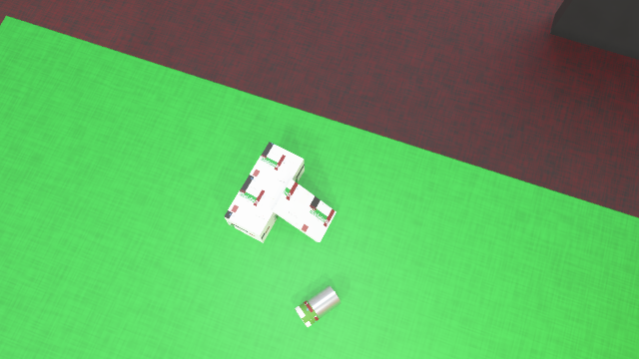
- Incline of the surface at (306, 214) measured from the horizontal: 36°
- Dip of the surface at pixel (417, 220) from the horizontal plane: 0°
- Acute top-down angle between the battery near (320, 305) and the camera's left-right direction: 35°
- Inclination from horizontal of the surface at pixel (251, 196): 0°
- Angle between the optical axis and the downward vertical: 19°
